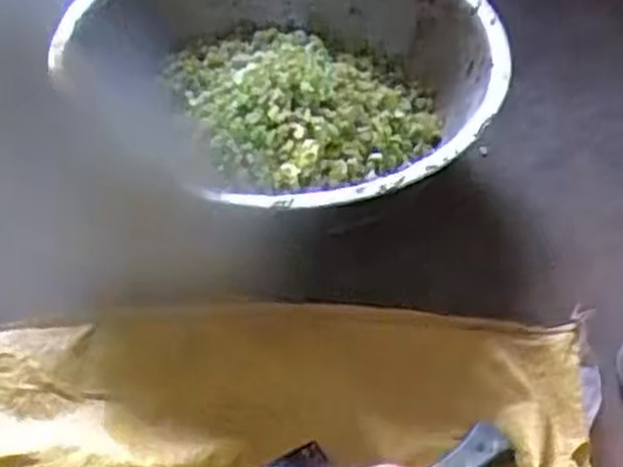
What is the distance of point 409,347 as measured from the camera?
0.56m

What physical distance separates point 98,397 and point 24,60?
2.738 ft

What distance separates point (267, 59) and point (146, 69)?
4.03 inches

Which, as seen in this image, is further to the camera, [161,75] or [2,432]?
[161,75]

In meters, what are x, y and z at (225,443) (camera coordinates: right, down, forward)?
(-0.059, 0.143, 0.514)

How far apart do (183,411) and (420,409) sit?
169mm

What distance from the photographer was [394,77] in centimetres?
73.4

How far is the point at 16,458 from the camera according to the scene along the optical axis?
1.555 ft

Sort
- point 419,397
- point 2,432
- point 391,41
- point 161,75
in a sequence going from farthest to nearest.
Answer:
1. point 391,41
2. point 161,75
3. point 419,397
4. point 2,432

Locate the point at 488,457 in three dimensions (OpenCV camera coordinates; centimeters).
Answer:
(12.0, 15.1, 49.8)

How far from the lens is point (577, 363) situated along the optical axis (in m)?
0.55

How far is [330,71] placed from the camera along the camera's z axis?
693mm

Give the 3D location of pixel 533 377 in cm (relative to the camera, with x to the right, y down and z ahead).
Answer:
(16.4, 10.6, 54.8)

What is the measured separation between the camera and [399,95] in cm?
71.8

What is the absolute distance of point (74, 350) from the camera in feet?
1.77

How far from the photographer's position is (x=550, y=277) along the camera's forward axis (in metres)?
0.67

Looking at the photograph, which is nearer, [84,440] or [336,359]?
[84,440]

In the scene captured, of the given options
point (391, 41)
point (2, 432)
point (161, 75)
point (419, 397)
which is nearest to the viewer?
point (2, 432)

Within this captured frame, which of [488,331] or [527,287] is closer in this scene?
[488,331]

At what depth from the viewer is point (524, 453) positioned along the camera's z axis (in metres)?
0.50

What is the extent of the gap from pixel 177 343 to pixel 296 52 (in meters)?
0.29

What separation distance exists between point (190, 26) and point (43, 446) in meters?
0.41

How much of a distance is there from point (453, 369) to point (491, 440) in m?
0.07
